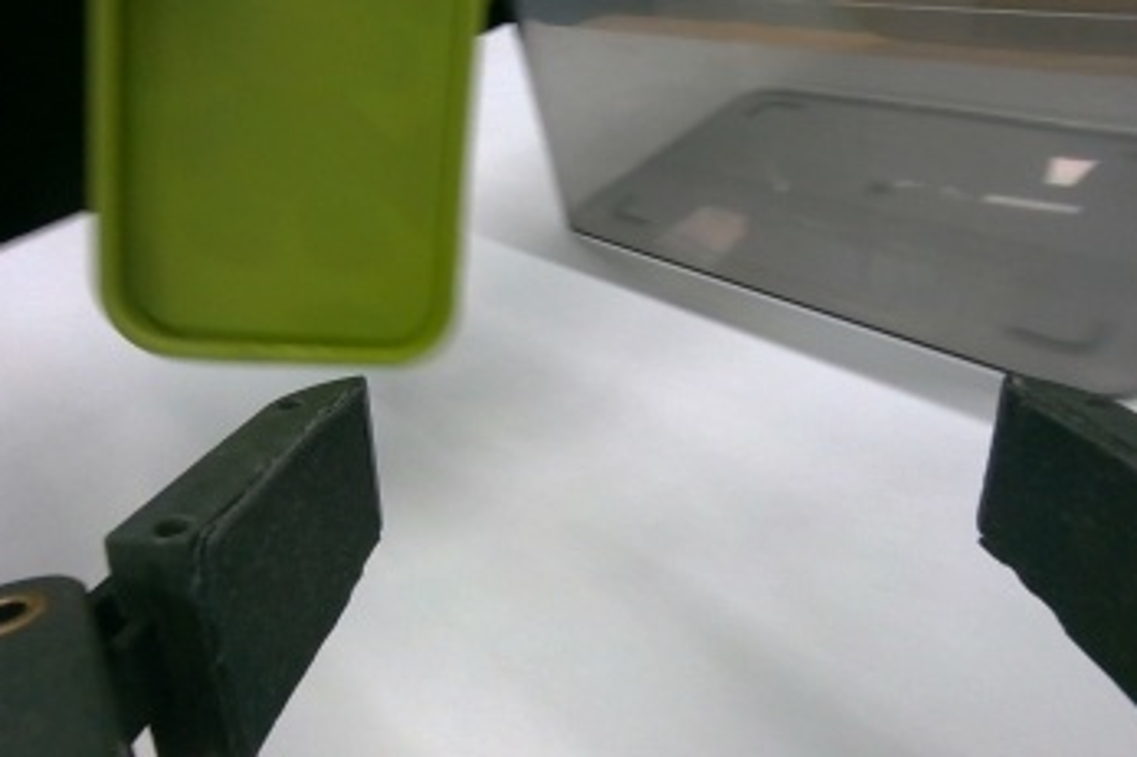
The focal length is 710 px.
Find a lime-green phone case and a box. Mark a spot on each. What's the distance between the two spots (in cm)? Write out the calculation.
Lime-green phone case: pixel (280, 109), depth ≈ 15.1 cm
Box: pixel (958, 168), depth ≈ 17.6 cm
Offset across the image ≈ 15.7 cm
Depth offset = 17.6 - 15.1 = 2.5 cm
Straight-line distance = √(offset across the image² + depth offset²) = √(15.7² + 2.5²) = 15.9 cm
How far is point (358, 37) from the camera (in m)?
0.152
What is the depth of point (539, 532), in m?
0.190
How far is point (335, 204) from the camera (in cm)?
15.6
